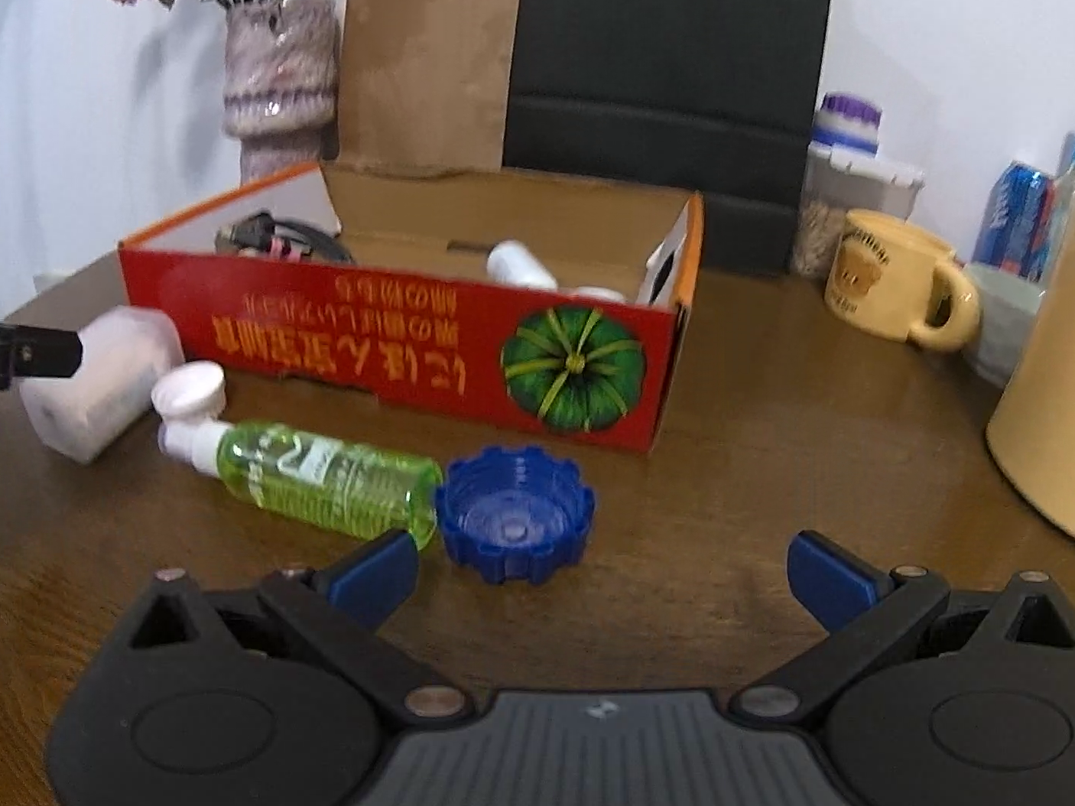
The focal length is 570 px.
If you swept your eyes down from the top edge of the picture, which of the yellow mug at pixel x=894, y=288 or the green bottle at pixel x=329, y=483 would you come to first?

the yellow mug

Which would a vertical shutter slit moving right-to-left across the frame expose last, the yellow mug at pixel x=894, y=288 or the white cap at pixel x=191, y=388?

the white cap

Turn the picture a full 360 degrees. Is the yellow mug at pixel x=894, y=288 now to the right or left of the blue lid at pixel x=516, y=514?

right

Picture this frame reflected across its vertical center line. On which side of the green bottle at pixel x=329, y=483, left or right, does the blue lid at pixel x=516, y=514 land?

left

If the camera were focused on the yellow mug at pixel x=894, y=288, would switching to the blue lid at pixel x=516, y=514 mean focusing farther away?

no

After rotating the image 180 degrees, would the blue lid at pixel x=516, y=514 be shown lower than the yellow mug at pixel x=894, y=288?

no

